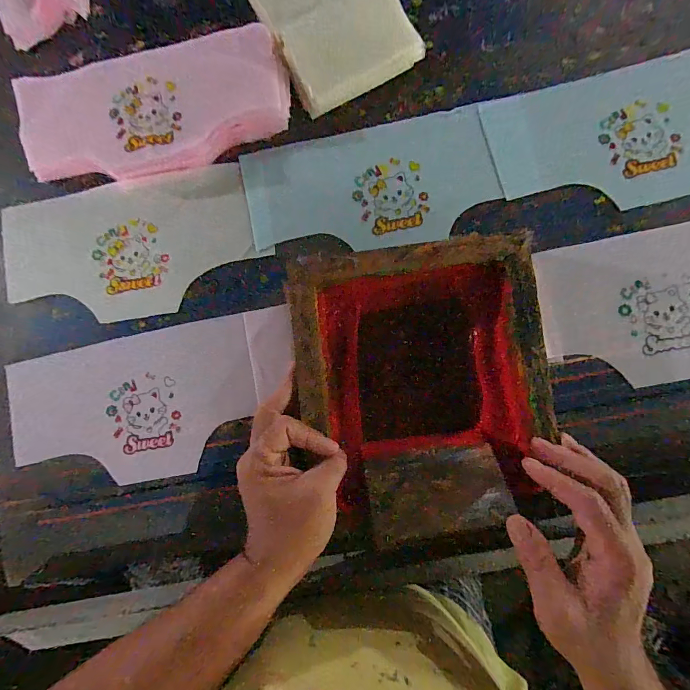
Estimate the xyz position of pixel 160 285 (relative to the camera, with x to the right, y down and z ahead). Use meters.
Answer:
(-0.203, -0.063, 0.428)

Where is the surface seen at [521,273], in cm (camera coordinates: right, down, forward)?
(16.5, -6.5, 35.7)

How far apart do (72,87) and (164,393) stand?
0.362 m

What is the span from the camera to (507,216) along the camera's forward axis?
412mm

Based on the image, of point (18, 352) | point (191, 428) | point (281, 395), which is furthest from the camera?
point (18, 352)

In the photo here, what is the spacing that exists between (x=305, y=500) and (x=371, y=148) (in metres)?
0.379

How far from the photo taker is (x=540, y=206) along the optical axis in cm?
41.1

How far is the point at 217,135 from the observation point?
44.3cm

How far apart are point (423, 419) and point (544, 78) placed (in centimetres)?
40.3

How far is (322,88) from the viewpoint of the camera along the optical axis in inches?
17.33

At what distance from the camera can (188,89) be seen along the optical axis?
1.468 ft

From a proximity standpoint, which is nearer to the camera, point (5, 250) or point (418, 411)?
point (418, 411)

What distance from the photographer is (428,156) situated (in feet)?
1.424

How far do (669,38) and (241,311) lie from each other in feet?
1.852

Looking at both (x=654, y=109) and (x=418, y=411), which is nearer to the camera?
(x=418, y=411)

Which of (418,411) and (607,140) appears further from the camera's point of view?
(607,140)

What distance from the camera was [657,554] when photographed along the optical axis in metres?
0.718

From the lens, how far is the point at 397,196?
42.8cm

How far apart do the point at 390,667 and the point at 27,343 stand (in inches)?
19.73

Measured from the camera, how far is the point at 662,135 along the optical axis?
1.375 feet

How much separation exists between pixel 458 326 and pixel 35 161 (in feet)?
1.656

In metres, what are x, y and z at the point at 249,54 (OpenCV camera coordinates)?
(-0.106, -0.323, 0.455)

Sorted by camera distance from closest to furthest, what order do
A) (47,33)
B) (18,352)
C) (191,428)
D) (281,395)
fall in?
(281,395), (191,428), (18,352), (47,33)
